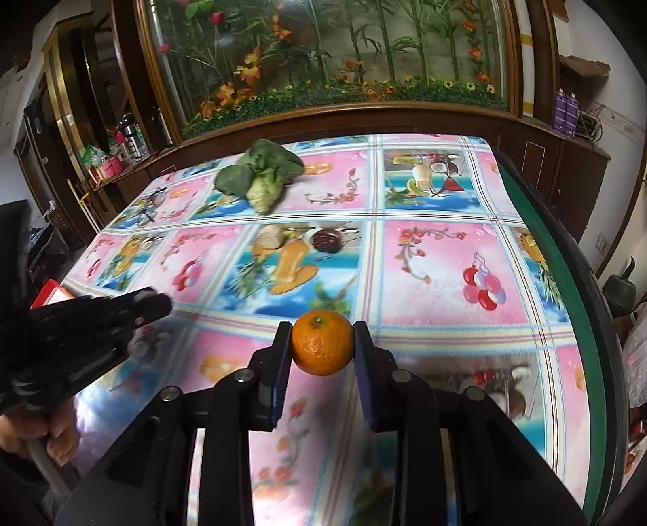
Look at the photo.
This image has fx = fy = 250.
depth to the point at (325, 194): 0.303 metres
the point at (189, 164) distance from viewpoint: 1.193 metres
foreground pick, the point at (152, 115) vs the point at (376, 269): the point at (376, 269)
which farther the point at (356, 465) vs the point at (517, 303): the point at (517, 303)
the point at (318, 273) camera distance: 0.210 metres
